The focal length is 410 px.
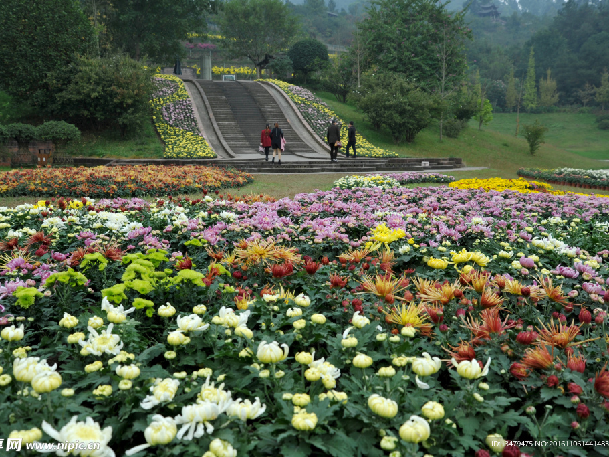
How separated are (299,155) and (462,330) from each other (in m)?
15.2

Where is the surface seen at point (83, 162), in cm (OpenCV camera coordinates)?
(-707, -210, 1308)

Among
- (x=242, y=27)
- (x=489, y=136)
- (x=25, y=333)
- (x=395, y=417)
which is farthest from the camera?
(x=242, y=27)

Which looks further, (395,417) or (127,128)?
(127,128)

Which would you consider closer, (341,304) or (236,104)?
(341,304)

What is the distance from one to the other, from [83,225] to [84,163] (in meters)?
11.0

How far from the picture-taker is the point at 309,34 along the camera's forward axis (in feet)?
216

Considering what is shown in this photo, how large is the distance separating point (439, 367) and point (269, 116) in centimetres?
2065

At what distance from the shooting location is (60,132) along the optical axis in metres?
12.7

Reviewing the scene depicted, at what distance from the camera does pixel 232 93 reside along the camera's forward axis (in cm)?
2301

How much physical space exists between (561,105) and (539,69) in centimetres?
773

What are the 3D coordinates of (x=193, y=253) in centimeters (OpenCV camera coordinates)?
(-85, 19, 312)

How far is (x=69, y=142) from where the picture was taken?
1484cm

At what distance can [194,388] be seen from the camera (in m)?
1.37

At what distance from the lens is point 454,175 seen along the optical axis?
12738 mm

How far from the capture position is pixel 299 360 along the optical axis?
1380mm

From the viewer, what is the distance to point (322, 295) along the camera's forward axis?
228cm

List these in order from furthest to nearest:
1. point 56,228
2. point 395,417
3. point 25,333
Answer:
point 56,228, point 25,333, point 395,417

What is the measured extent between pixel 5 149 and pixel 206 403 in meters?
15.1

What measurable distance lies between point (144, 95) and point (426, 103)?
12470mm

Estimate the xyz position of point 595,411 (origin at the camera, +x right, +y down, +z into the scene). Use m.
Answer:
(0.94, 0.59, 1.34)

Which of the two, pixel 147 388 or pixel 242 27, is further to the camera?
pixel 242 27

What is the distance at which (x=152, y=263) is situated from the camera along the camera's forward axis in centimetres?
228
